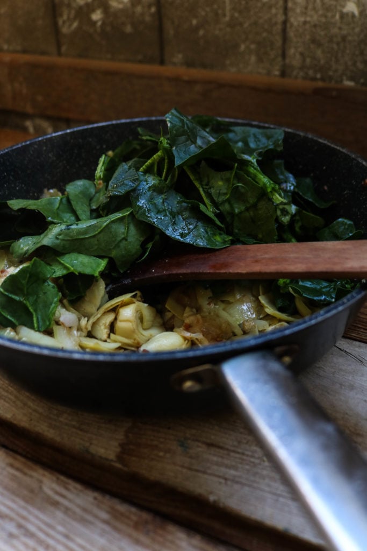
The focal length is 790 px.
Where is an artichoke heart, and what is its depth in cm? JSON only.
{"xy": [137, 324], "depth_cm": 54.7}
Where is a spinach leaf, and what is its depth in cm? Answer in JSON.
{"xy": [92, 238], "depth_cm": 55.2}
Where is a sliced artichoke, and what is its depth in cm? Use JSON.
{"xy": [165, 343], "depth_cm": 52.9}
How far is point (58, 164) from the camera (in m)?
0.667
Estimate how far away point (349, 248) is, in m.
0.502
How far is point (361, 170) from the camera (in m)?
0.575
